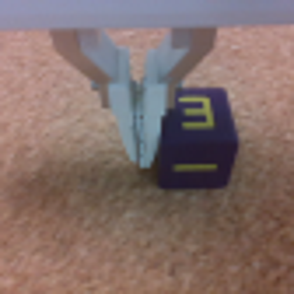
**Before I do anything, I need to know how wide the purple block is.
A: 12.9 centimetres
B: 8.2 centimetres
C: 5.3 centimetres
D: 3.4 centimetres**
D: 3.4 centimetres

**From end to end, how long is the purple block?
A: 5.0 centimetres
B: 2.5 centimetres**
A: 5.0 centimetres

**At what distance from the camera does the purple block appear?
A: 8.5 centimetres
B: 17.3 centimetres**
B: 17.3 centimetres

